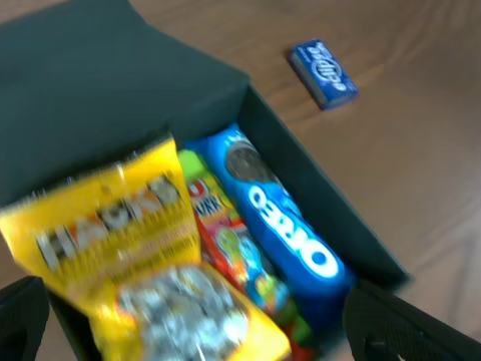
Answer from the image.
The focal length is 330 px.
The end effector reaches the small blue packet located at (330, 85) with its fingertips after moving 14.2 centimetres to the right, 1.3 centimetres up and 27.7 centimetres forward.
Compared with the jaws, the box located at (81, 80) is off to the left.
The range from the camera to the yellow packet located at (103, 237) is 18.9 centimetres.
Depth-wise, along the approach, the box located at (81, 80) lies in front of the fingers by 23.0 centimetres.
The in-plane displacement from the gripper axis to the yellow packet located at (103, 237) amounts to 5.2 centimetres to the left and 4.0 centimetres down.
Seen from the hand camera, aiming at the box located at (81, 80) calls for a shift up.
